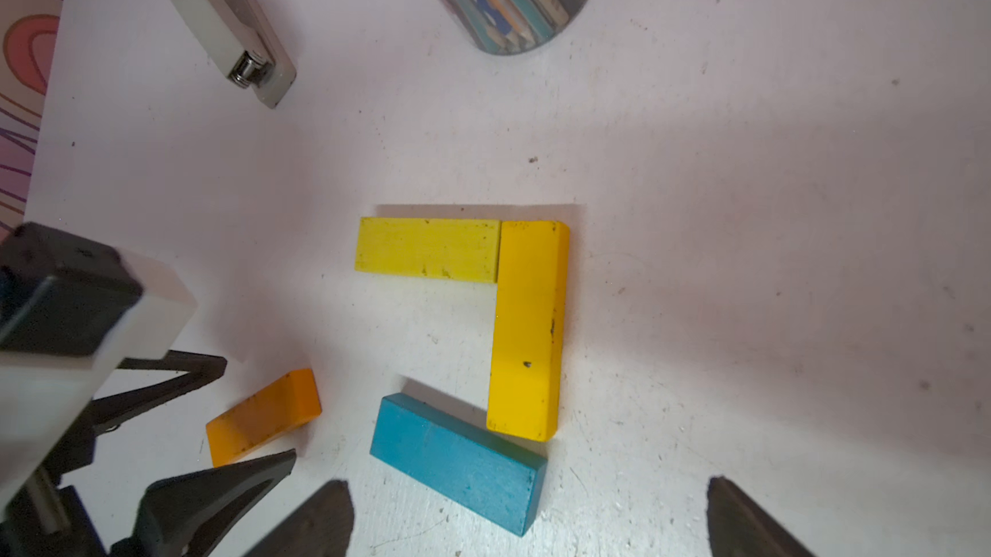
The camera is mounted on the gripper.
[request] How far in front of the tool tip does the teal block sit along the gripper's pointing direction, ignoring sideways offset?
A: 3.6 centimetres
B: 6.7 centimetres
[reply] B
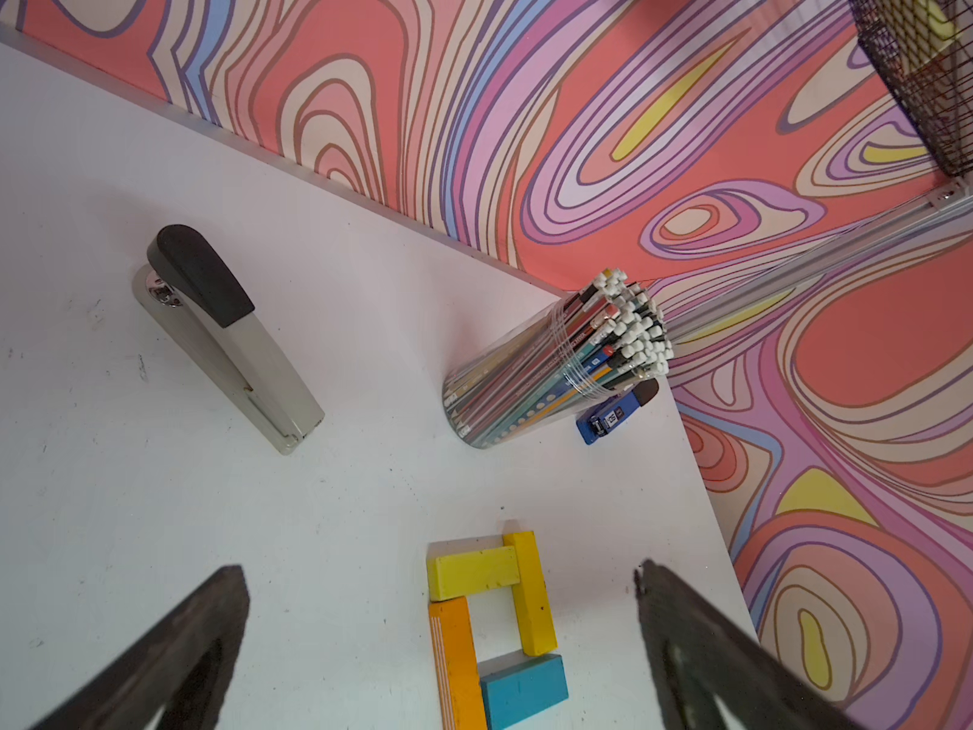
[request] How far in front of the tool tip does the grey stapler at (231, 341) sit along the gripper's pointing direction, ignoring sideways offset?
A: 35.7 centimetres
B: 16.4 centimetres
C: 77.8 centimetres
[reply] B
